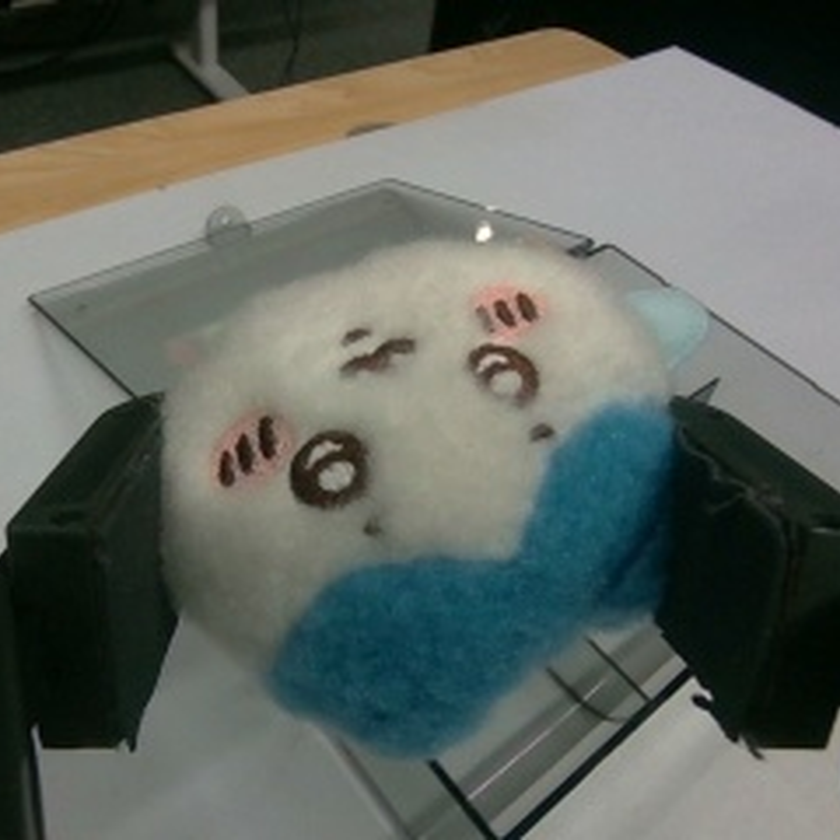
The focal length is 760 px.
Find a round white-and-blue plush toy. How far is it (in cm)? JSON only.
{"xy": [421, 446], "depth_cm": 6.7}
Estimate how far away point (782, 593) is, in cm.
6.4
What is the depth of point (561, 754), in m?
0.200
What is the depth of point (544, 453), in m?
0.068
